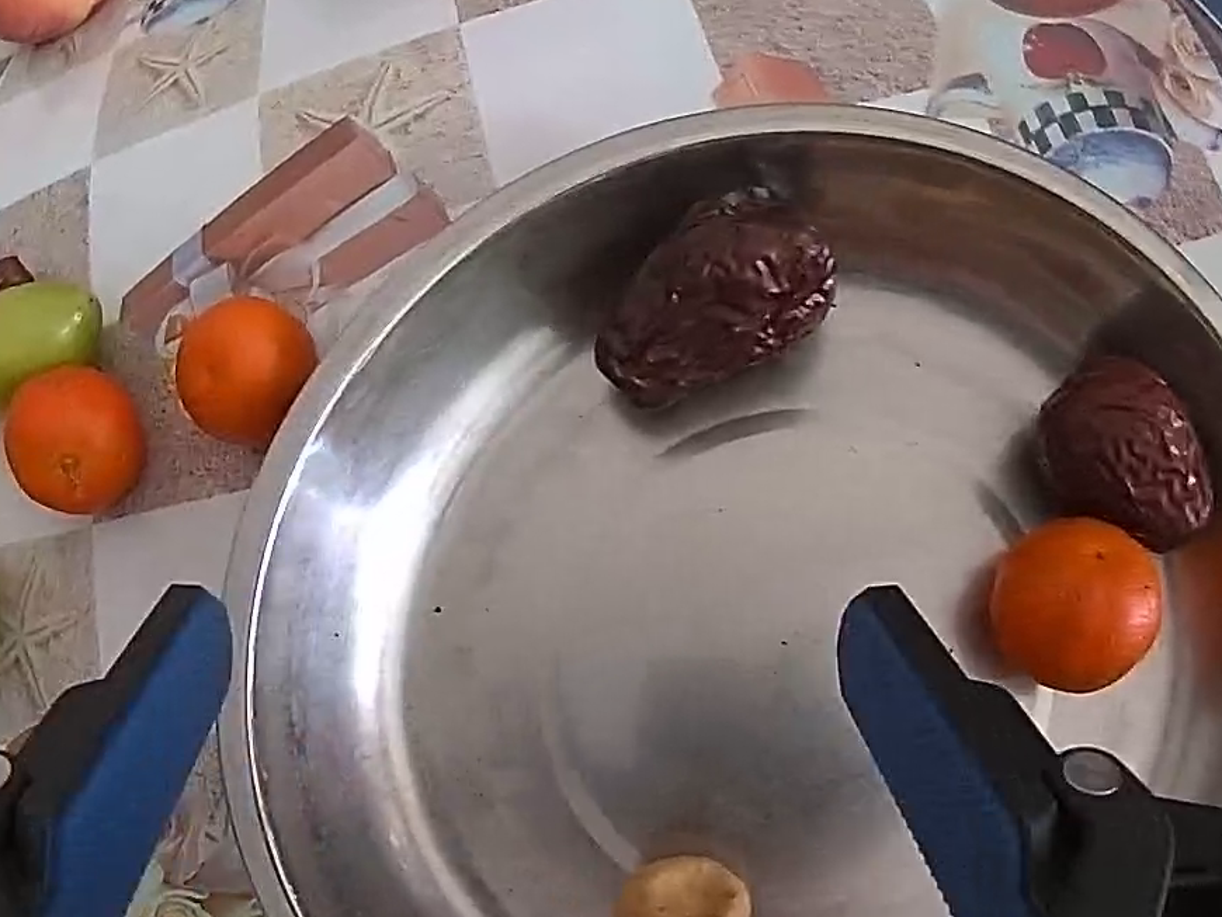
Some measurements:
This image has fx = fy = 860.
**Question:** Width of the dark wrinkled fruit near (739, 282) please. Give it in cm. Number only.
**Answer:** 3.4

**Question:** What distance is the dark wrinkled fruit near (739, 282) from the camera at (cm)? Number only.
**Answer:** 17.1

**Question:** What's the depth to the small orange near (1075, 600) (cm)? Number only.
**Answer:** 13.5

